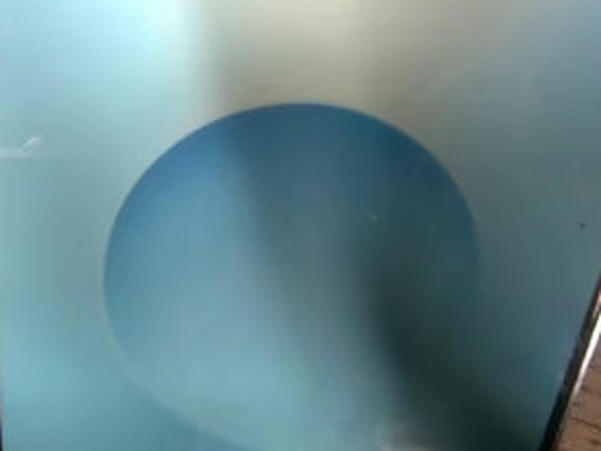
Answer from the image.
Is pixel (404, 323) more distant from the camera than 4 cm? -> Yes
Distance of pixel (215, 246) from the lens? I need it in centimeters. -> That's 7.5 cm.
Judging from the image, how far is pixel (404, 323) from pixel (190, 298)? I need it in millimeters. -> It comes to 25 mm.
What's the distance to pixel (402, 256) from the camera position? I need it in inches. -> Estimated at 3.1 in.
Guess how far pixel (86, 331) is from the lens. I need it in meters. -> I'd estimate 0.076 m.
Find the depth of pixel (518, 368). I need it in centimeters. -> I'd estimate 8.7 cm.
